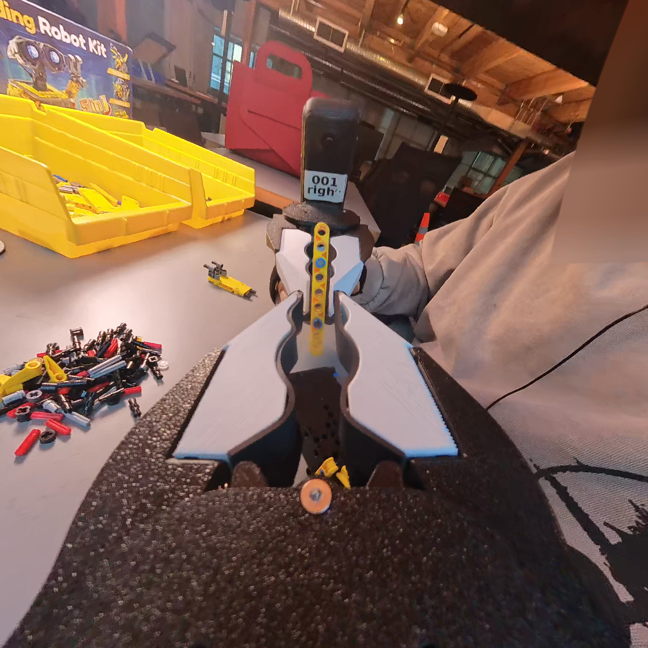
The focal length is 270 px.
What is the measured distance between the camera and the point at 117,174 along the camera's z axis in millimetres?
449

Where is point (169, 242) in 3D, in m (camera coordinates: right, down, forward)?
(-0.246, -0.130, 0.432)

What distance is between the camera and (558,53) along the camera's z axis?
2.922 m

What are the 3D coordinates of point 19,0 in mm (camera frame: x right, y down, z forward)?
(-431, -457, 384)

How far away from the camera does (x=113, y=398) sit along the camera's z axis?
0.202m

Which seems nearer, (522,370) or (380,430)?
(380,430)

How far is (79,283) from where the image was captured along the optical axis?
0.960ft

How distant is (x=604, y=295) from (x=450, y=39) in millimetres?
6788

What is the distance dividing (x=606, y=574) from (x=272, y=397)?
215 millimetres

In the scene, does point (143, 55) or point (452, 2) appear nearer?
point (143, 55)

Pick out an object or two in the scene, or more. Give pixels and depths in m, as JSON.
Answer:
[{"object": "grey table", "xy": [140, 298], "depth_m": 0.308}]

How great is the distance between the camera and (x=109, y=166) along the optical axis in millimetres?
450

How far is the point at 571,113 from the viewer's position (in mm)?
4908

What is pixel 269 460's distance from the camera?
70 mm

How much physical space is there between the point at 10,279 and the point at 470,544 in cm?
40.7

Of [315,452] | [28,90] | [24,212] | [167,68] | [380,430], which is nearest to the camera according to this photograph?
[380,430]

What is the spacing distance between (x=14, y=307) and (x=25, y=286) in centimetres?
3.5

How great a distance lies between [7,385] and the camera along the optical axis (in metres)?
0.182
